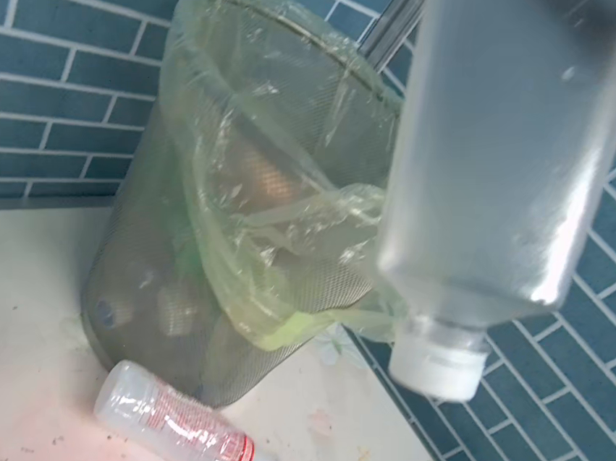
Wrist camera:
How much distance separates the camera from the point at <330, 95>?
A: 50 centimetres
B: 77 centimetres
A
So which is further, the point at <308, 316> or the point at <145, 6>?
A: the point at <145, 6>
B: the point at <308, 316>
A
Measure the straight-line distance from the point at <308, 316> to the point at <541, 361>.
A: 43 centimetres
B: 94 centimetres
C: 205 centimetres
D: 447 centimetres
A
Check whether the distance from the camera to the point at <208, 24> is below 30 centimetres.
A: Yes
B: No
B
the depth at the point at <541, 361>?
A: 140 centimetres
B: 65 centimetres
C: 301 centimetres
B
Estimate the extra distance from the camera to the point at <514, 411> compared with the point at <548, 181>.
A: 172 centimetres
B: 93 centimetres
C: 50 centimetres
C
